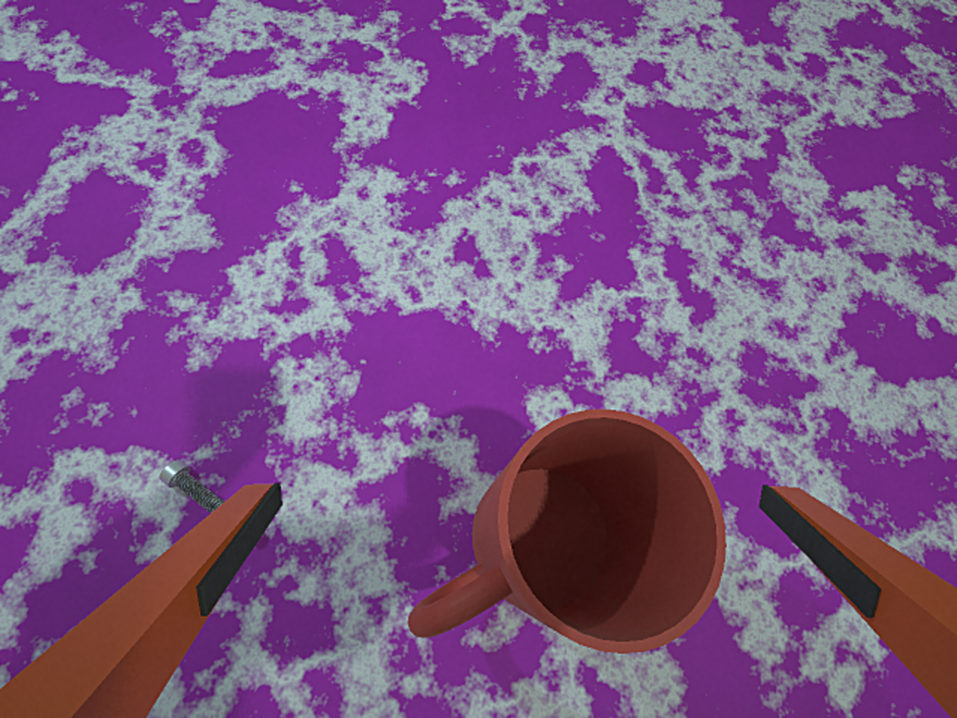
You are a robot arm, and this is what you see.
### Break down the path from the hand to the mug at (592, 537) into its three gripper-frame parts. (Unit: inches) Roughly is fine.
Right: 2 in, down: 4 in and forward: 5 in.

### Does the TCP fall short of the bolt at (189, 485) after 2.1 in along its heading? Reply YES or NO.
YES.

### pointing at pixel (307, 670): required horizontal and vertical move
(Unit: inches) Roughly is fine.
Left: 3 in and down: 6 in.

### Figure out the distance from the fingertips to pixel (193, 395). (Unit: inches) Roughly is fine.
9 in.

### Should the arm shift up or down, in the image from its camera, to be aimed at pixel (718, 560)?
Down.

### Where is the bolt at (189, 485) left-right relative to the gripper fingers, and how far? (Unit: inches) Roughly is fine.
Left: 6 in.

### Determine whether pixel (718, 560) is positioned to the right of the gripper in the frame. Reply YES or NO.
YES.

